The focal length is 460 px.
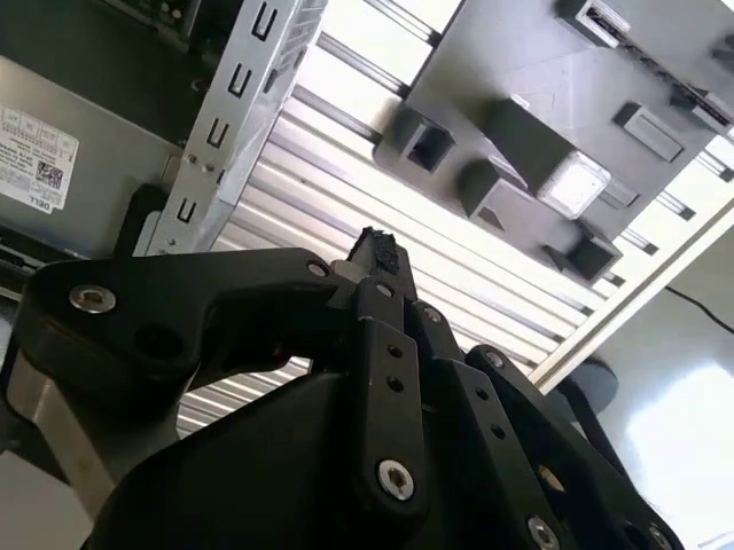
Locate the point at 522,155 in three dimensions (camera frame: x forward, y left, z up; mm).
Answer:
(264, -91, 69)

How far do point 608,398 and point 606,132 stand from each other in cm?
156.5

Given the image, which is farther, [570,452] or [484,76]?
[484,76]

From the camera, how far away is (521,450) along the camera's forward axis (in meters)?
0.079

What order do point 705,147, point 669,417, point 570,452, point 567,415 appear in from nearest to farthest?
point 570,452, point 705,147, point 567,415, point 669,417

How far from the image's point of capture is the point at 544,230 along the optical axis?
381mm

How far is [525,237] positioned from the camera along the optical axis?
0.385 m

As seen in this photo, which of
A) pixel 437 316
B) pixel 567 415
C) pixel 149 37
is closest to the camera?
pixel 437 316

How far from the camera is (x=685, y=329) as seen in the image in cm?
149.9

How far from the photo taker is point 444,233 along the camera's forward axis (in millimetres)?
390

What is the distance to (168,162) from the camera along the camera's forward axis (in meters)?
0.196

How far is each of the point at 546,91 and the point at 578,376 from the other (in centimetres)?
144.1

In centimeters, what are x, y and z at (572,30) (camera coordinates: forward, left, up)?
(30.2, -13.9, 16.4)

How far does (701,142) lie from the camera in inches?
13.40

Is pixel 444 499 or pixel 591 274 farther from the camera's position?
pixel 591 274

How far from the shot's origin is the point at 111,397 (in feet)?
0.214

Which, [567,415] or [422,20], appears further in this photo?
[567,415]

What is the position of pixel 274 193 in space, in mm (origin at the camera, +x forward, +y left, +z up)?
(367, 74, 66)

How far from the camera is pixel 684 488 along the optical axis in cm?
199.7

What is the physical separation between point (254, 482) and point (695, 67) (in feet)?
1.280

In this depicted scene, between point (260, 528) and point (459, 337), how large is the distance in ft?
1.348

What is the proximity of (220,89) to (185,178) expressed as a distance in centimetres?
4.0

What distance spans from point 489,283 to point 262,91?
299 mm
